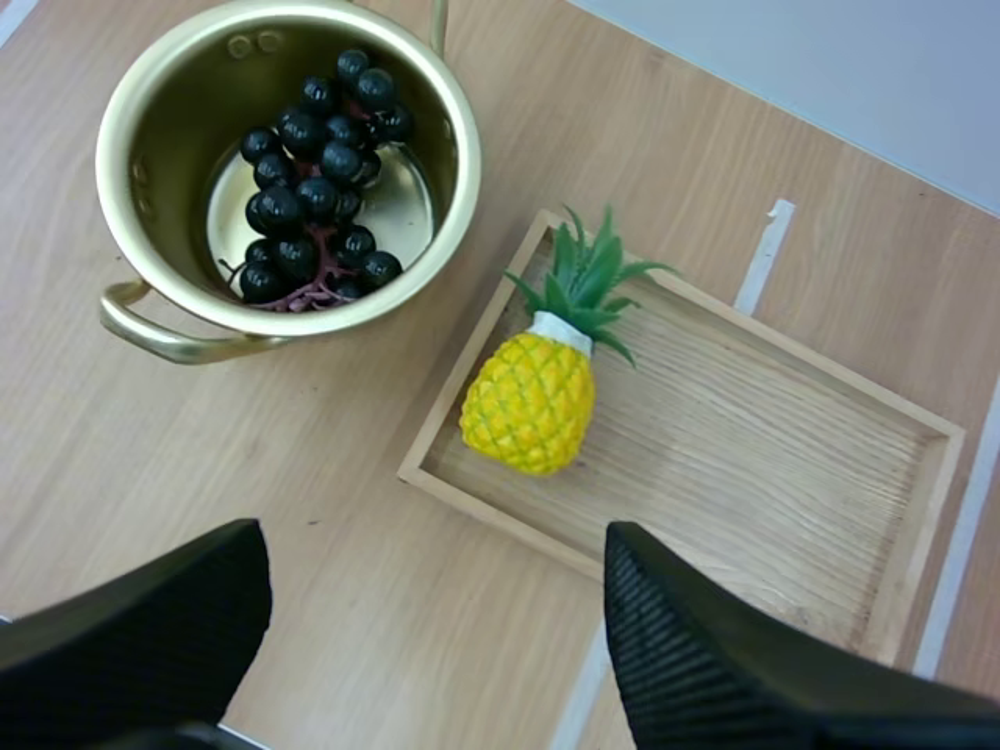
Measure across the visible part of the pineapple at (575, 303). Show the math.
Actual size ≈ 12.3 cm
Edges: (515, 467), (610, 211)
Size in the image = √((610 − 515)² + (467 − 211)²) = 273 px
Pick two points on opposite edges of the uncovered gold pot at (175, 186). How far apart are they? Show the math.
Actual size ≈ 16.5 cm
Edges: (98, 186), (480, 173)
Size in the image = √((480 − 98)² + (186 − 173)²) = 382 px
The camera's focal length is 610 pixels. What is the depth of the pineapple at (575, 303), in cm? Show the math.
Distance = focal length × actual size / size in the image = 610 × 12.3 / 273 = 27.5 cm
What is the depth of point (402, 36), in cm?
28.0
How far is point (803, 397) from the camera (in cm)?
33.7
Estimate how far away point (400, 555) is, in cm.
30.9
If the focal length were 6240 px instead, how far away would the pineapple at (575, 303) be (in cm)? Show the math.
Distance = focal length × actual size / size in the image = 6240 × 12.3 / 273 = 281.1 cm
